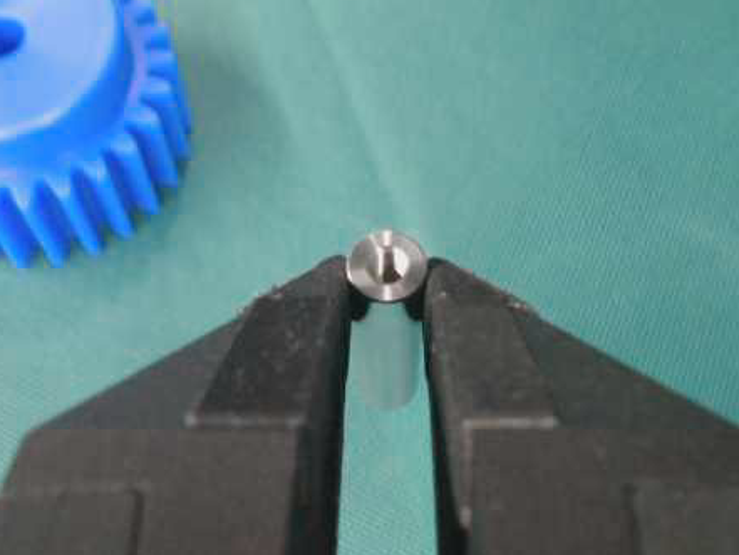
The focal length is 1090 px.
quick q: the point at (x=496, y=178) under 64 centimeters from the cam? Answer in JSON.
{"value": true}
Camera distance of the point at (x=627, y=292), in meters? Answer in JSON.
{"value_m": 0.276}
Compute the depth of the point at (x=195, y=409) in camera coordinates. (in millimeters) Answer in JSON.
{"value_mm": 100}
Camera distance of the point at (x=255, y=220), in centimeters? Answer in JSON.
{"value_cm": 28.8}
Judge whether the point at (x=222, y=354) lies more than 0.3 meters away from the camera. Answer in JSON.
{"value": false}
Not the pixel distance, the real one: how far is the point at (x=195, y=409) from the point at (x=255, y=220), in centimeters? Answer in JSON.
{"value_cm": 19.1}
